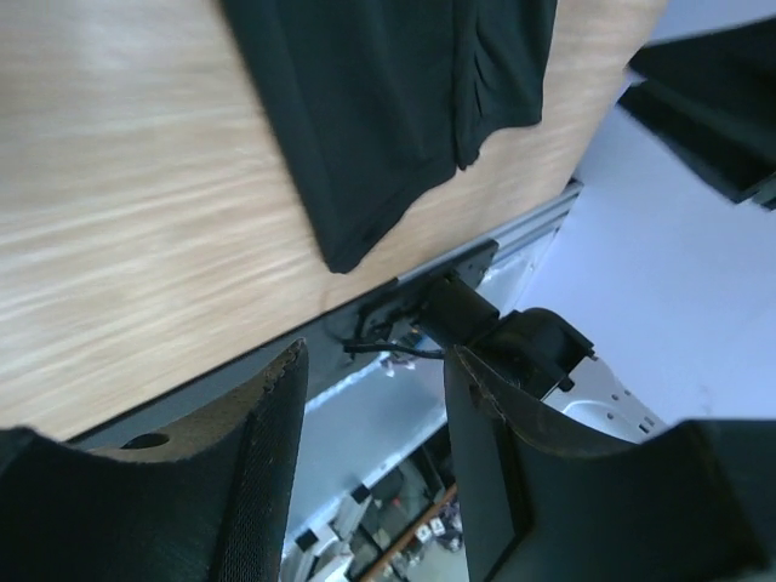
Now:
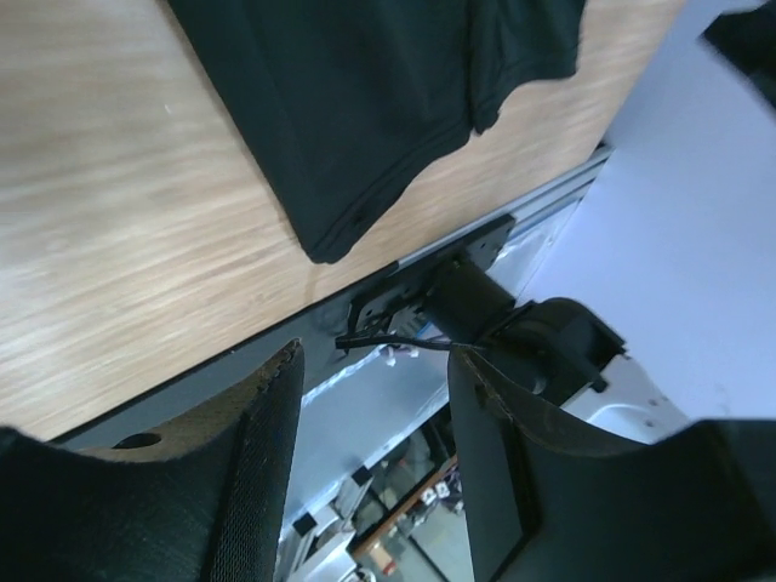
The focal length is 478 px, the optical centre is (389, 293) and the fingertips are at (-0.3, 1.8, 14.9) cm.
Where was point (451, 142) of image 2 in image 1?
[441, 176]
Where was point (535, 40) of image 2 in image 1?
[505, 97]
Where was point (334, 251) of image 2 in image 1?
[347, 262]
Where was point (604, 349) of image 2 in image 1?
[573, 353]
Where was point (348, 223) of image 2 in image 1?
[359, 240]
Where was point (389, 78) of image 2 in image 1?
[394, 126]
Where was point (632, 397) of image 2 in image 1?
[597, 393]
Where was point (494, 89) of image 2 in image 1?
[474, 134]
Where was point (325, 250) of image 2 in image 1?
[341, 261]
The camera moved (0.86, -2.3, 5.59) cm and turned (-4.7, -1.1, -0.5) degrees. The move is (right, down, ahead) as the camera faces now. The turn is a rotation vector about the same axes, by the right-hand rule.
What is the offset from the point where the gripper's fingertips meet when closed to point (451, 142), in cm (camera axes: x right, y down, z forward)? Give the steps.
Match in image 1: (441, 176)
Lens distortion: small
With the camera's turn undone = (441, 176) rotated by (4.7, 1.1, 0.5) degrees = (453, 134)
Parallax in y = 134 - 142 = -8 px, too small to triangulate
Depth by eye: about 26.4 cm
Right of the camera = (x - centre x) * depth / focal length = (451 - 389) * 26.4 / 478 = 3.4 cm
Down from the camera = (y - centre y) * depth / focal length = (142 - 293) * 26.4 / 478 = -8.3 cm
From the fingertips = (right, down, depth) - fingertips = (3.4, -8.3, 26.4) - (-0.3, 1.8, 14.9) = (3.7, -10.1, 11.5) cm
Would closing now pinch that exact spot? no
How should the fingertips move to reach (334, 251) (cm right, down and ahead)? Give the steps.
Match in image 1: (347, 262)
Lens distortion: small
With the camera's turn undone = (347, 262) rotated by (4.7, 1.1, 0.5) degrees = (356, 222)
Parallax in y = 222 - 251 = -29 px
Pixels from centre = 222 - 293 = -71 px
Depth = (focal length * move down - pixels from centre * move ahead) / parallax = (478 * (-2.3) - (-71) * 5.59) / (-29) = (-1099.4 - (-396.89)) / (-29) = -702.51 / (-29) = 24.2 cm
Right of the camera = (x - centre x) * depth / focal length = (334 - 389) * 24.2 / 478 = -2.8 cm
Down from the camera = (y - centre y) * depth / focal length = (251 - 293) * 24.2 / 478 = -2.1 cm
From the fingertips = (right, down, depth) - fingertips = (-2.8, -2.1, 24.2) - (-0.3, 1.8, 14.9) = (-2.5, -3.9, 9.3) cm
Would closing now pinch that exact spot? no
